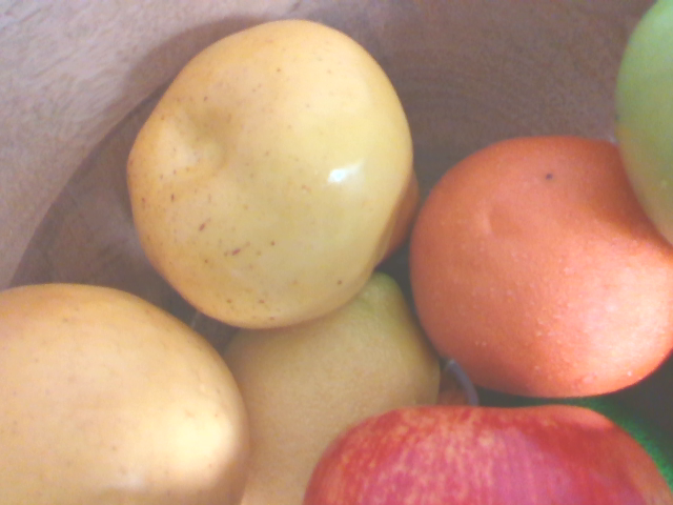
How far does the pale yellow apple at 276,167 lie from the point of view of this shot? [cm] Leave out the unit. 13.0
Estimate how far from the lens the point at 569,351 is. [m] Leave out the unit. 0.129
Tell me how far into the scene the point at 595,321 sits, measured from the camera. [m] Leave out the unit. 0.126
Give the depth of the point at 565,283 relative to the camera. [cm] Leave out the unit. 12.7
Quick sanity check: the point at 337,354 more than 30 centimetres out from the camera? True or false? false
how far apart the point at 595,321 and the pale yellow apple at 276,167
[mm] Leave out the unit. 71
